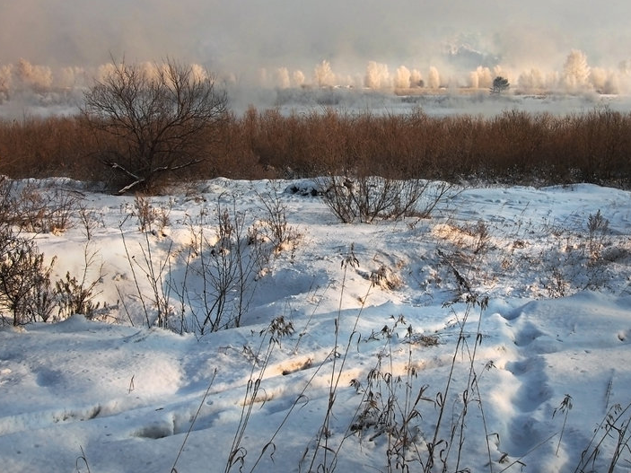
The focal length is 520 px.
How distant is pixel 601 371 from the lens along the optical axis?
10.3ft

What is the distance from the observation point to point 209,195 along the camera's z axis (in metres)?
12.5

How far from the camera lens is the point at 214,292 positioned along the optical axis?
253 inches

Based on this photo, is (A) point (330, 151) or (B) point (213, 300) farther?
(A) point (330, 151)

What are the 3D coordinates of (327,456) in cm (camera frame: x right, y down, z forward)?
(6, 94, 236)

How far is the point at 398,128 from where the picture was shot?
20610 mm

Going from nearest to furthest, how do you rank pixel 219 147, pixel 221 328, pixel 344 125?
pixel 221 328
pixel 219 147
pixel 344 125

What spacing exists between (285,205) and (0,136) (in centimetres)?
1259

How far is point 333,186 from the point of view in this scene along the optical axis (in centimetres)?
910

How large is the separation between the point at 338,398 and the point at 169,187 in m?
12.5

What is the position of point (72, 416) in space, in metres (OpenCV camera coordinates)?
(-1.20, 0.88, 2.80)

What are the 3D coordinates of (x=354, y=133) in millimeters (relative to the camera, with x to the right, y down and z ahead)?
(1352, -3586, 17886)

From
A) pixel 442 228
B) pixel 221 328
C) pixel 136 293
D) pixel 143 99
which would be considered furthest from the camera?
pixel 143 99

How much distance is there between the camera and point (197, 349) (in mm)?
3614

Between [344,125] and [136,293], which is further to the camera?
[344,125]

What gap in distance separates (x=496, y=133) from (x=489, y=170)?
1.70 meters

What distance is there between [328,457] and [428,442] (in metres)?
0.46

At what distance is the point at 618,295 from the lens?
186 inches

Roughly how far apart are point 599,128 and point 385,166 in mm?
12755

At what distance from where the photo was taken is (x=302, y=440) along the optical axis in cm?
249

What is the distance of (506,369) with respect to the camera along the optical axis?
3.33 m

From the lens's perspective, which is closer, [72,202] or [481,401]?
[481,401]

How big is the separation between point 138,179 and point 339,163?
6645 millimetres
